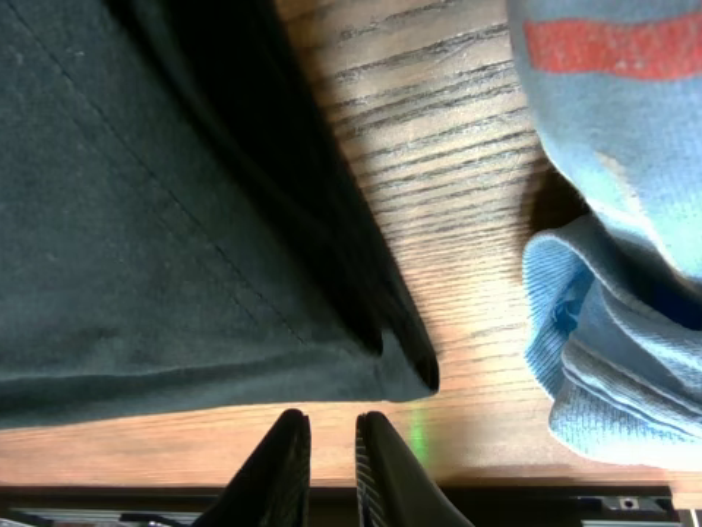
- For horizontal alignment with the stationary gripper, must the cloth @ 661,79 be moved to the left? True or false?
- True.
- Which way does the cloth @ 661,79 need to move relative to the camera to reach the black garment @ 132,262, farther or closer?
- Farther.
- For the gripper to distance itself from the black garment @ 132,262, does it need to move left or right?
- Right.
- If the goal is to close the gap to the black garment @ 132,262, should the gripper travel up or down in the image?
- Up.
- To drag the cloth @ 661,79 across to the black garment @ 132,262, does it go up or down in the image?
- Down.
